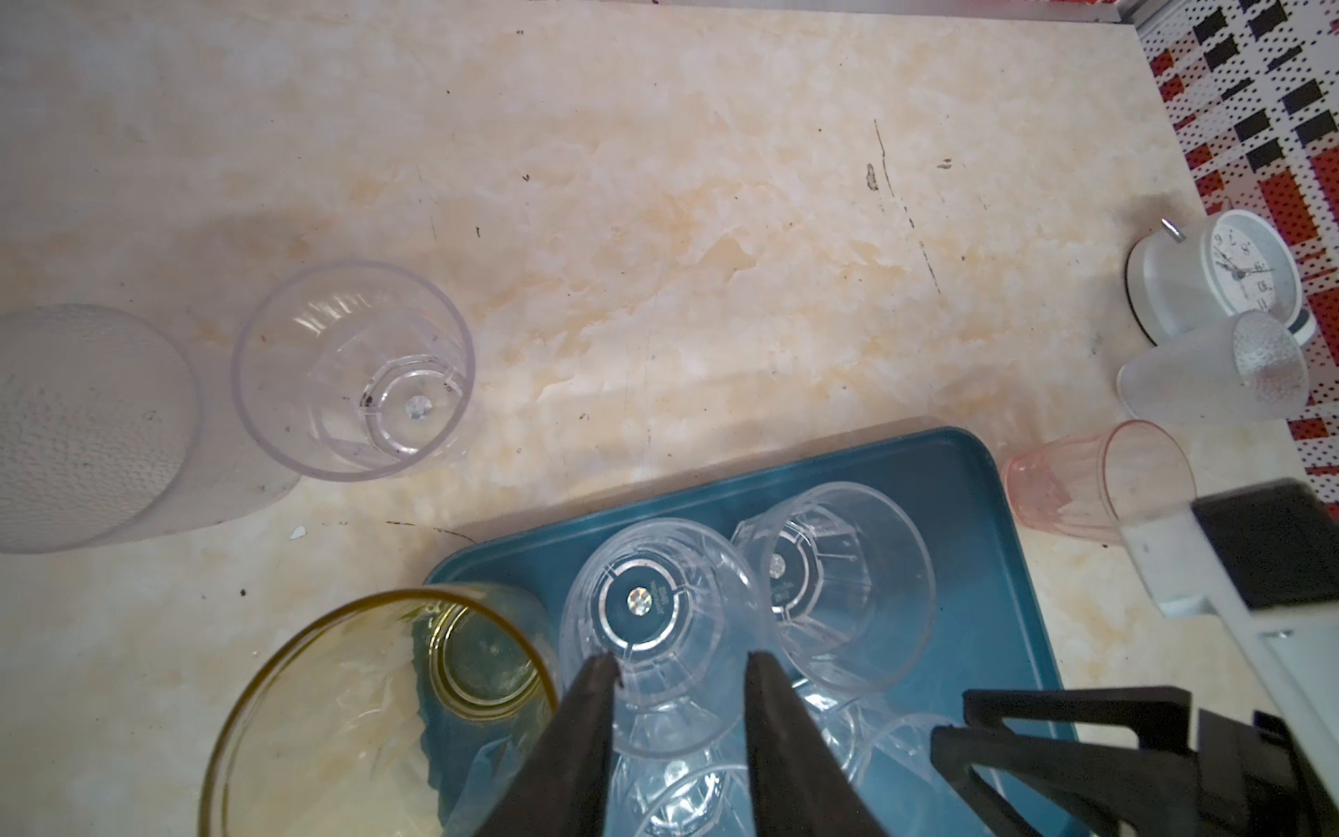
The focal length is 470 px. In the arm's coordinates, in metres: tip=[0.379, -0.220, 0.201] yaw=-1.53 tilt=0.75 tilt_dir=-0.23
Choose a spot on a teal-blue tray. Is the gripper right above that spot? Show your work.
Teal-blue tray: at (987, 649)
Going straight down, the gripper lands at: (601, 589)
Error right in the image ≈ 0.263 m
Error up in the image ≈ -0.045 m
Image right, in the arm's axes = (cos(yaw), sin(yaw)) = (cos(-1.53), sin(-1.53)) = (0.041, -0.999)
Image up, in the arm's axes = (-sin(yaw), cos(yaw)) = (0.999, 0.041)
Move = error right · image right + error up · image up = 0.263 · (0.041, -0.999) + (-0.045) · (0.999, 0.041) = (-0.034, -0.265) m
New position = tip + move = (0.379, -0.220) + (-0.034, -0.265) = (0.345, -0.485) m
Length of the move = √((-0.034)² + (-0.265)²) = 0.267 m
Lined up (within 0.02 m)? 0.267 ≥ 0.02, so no
